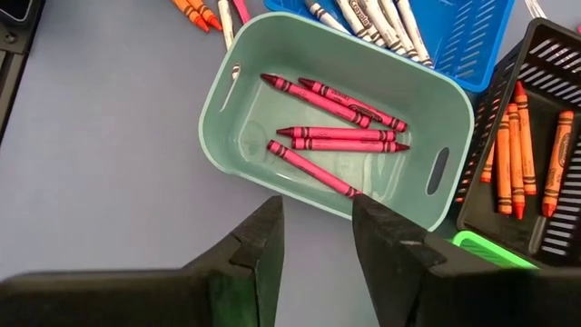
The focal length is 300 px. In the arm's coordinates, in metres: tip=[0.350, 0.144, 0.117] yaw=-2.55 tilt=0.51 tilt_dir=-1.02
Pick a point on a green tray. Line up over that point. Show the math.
Green tray: pixel (285, 45)
Going straight down, the gripper lands at: (301, 210)
Error right in the image ≈ -0.013 m
Error up in the image ≈ 0.112 m
Image right, in the arm's axes = (cos(yaw), sin(yaw)) = (cos(-2.55), sin(-2.55)) = (-0.830, -0.558)
Image up, in the arm's axes = (-sin(yaw), cos(yaw)) = (0.558, -0.830)
Move = error right × image right + error up × image up = -0.013 × (-0.830, -0.558) + 0.112 × (0.558, -0.830) = (0.073, -0.086) m
New position = tip + move = (0.350, 0.144) + (0.073, -0.086) = (0.423, 0.058) m
Distance to move = √(0.073² + (-0.086)²) = 0.113 m
Lined up already (within 0.02 m)? 0.113 ≥ 0.02, so no
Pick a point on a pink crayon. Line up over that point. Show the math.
Pink crayon: pixel (297, 91)
Going straight down, the gripper lands at: (301, 210)
Error right in the image ≈ -0.004 m
Error up in the image ≈ 0.089 m
Image right, in the arm's axes = (cos(yaw), sin(yaw)) = (cos(-2.55), sin(-2.55)) = (-0.830, -0.558)
Image up, in the arm's axes = (-sin(yaw), cos(yaw)) = (0.558, -0.830)
Move = error right × image right + error up × image up = -0.004 × (-0.830, -0.558) + 0.089 × (0.558, -0.830) = (0.053, -0.072) m
New position = tip + move = (0.350, 0.144) + (0.053, -0.072) = (0.403, 0.072) m
Distance to move = √(0.053² + (-0.072)²) = 0.089 m
Lined up already (within 0.02 m)? 0.089 ≥ 0.02, so no
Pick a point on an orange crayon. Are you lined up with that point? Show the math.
Orange crayon: pixel (566, 116)
Going straight down, the gripper lands at: (301, 210)
Error right in the image ≈ 0.213 m
Error up in the image ≈ 0.075 m
Image right, in the arm's axes = (cos(yaw), sin(yaw)) = (cos(-2.55), sin(-2.55)) = (-0.830, -0.558)
Image up, in the arm's axes = (-sin(yaw), cos(yaw)) = (0.558, -0.830)
Move = error right × image right + error up × image up = 0.213 × (-0.830, -0.558) + 0.075 × (0.558, -0.830) = (-0.135, -0.181) m
New position = tip + move = (0.350, 0.144) + (-0.135, -0.181) = (0.215, -0.037) m
Distance to move = √((-0.135)² + (-0.181)²) = 0.226 m
Lined up (within 0.02 m)? 0.226 ≥ 0.02, so no
